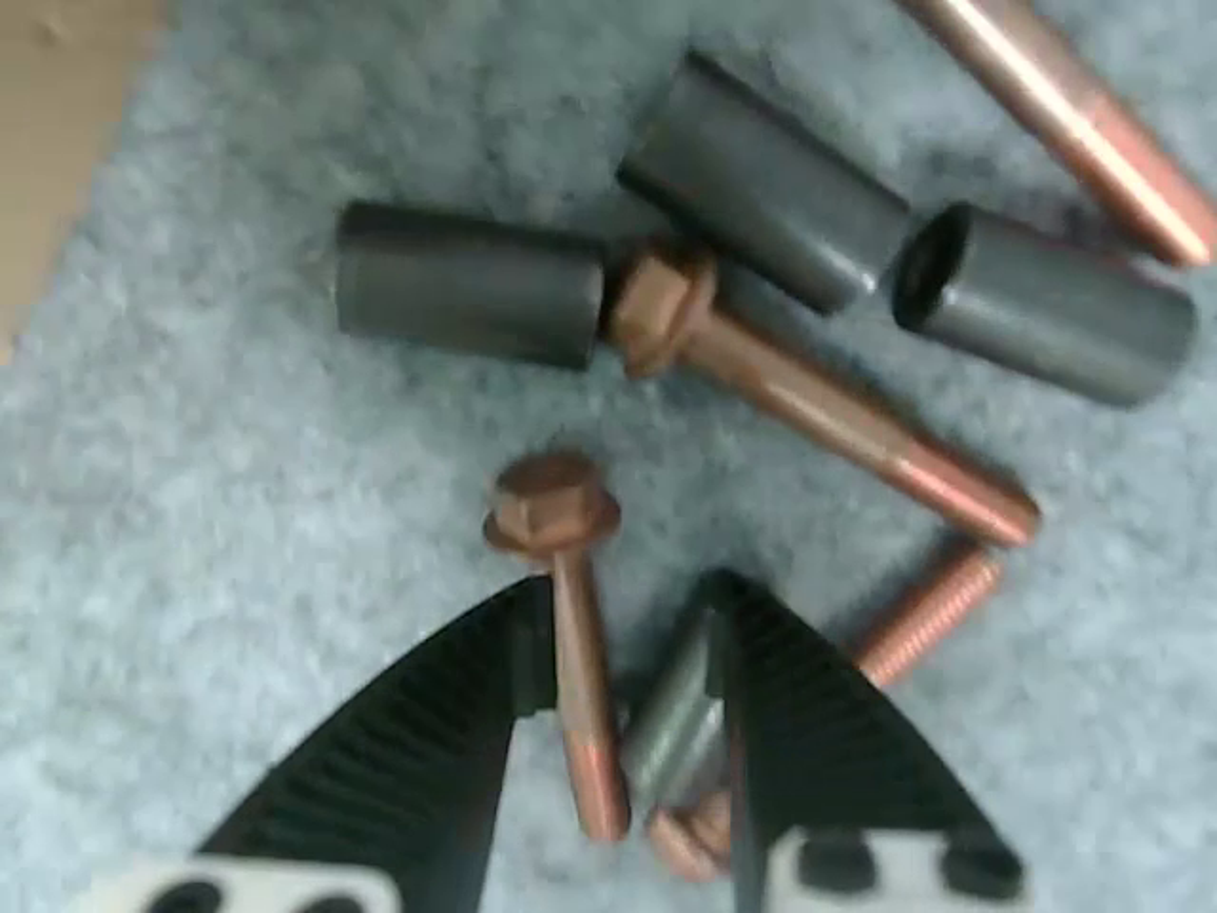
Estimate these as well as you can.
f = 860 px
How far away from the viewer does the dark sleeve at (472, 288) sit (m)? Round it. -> 0.11 m
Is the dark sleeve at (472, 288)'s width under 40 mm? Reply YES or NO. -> YES
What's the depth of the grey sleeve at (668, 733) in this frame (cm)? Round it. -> 14 cm
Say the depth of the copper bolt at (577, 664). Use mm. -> 138 mm
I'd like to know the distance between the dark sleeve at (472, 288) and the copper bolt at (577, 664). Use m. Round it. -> 0.06 m
